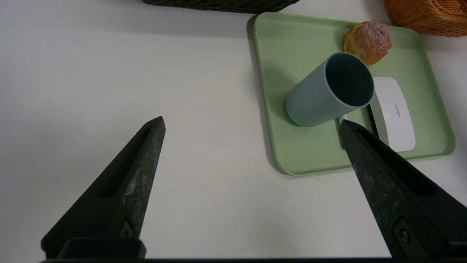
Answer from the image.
Query: is the grey-blue cup at (326, 93) over 200 mm wide
Result: Nope.
Query: Tell me the distance from the camera to the grey-blue cup at (326, 93). No need to be exact.
Result: 266 mm.
